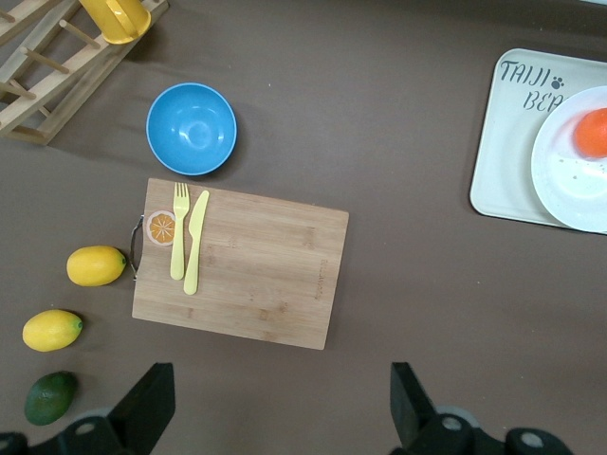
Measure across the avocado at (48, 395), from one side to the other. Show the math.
True span ≈ 6.7 cm
Edge pixels: (31, 387), (69, 406)
Span in pixels = √((69 − 31)² + (406 − 387)²) = 42 px
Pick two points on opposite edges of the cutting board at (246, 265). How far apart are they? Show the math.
True span ≈ 32.6 cm
Edge pixels: (142, 247), (336, 281)
Span in pixels = √((336 − 142)² + (281 − 247)²) = 197 px
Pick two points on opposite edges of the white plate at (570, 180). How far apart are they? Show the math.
True span ≈ 20.6 cm
Edge pixels: (569, 98), (569, 226)
Span in pixels = 226 − 98 = 128 px
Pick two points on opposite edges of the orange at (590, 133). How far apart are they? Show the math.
True span ≈ 6.7 cm
Edge pixels: (590, 113), (590, 156)
Span in pixels = 156 − 113 = 43 px
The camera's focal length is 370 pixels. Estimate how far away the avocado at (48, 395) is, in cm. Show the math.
Depth = focal length × true span / span in pixels = 370 × 6.7 / 42 = 59.0 cm
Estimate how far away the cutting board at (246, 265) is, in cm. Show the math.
Depth = focal length × true span / span in pixels = 370 × 32.6 / 197 = 61.2 cm
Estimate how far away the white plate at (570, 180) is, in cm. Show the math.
Depth = focal length × true span / span in pixels = 370 × 20.6 / 128 = 59.5 cm
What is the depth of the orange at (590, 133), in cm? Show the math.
Depth = focal length × true span / span in pixels = 370 × 6.7 / 43 = 57.7 cm
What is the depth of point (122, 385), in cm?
63.9
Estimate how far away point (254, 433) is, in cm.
64.7
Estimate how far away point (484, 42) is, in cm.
58.6
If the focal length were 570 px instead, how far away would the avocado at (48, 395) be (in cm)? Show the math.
Depth = focal length × true span / span in pixels = 570 × 6.7 / 42 = 90.9 cm
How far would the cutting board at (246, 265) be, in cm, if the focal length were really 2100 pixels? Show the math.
Depth = focal length × true span / span in pixels = 2100 × 32.6 / 197 = 347.5 cm
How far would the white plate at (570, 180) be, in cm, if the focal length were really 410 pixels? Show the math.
Depth = focal length × true span / span in pixels = 410 × 20.6 / 128 = 66.0 cm
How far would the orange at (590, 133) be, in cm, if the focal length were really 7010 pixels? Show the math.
Depth = focal length × true span / span in pixels = 7010 × 6.7 / 43 = 1092.3 cm
